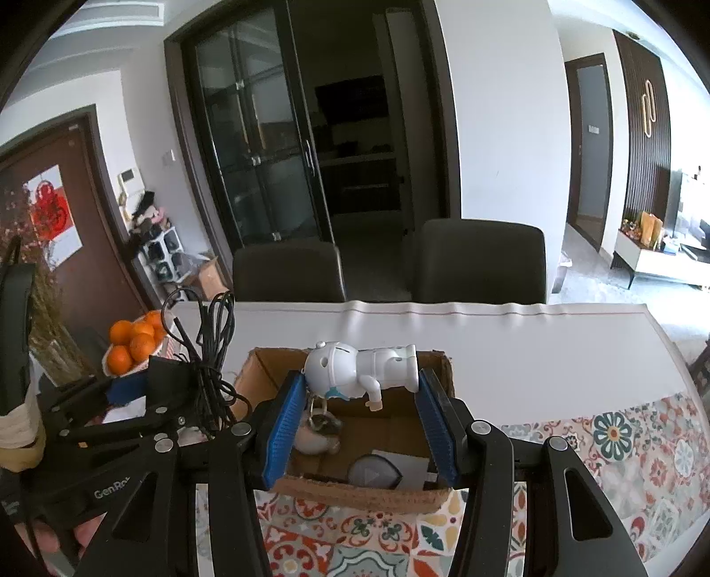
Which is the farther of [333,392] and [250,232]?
[250,232]

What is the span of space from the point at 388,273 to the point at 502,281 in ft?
4.758

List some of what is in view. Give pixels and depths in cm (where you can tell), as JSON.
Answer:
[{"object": "desk", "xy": [510, 342], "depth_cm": 45.8}, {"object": "patterned tile mat", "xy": [621, 444]}]

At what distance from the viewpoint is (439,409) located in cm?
8.7

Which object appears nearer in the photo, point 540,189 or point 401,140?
point 540,189

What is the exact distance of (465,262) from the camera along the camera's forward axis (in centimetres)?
69.0

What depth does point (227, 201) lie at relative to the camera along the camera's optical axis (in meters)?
1.539

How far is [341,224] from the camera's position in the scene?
314.8 cm

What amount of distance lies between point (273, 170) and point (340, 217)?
202.4 cm

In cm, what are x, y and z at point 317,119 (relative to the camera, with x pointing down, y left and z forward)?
(-221.2, 48.8, 267.6)

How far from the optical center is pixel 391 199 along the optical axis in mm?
3085

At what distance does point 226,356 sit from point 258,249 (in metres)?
0.327

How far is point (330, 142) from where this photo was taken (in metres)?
2.839

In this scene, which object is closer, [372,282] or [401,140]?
[401,140]

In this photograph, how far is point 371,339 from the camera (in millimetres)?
531

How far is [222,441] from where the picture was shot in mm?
68

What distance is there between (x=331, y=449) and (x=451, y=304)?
39.2 cm

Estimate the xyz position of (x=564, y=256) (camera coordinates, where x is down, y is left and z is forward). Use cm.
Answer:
(-34.4, -142.9, 149.2)
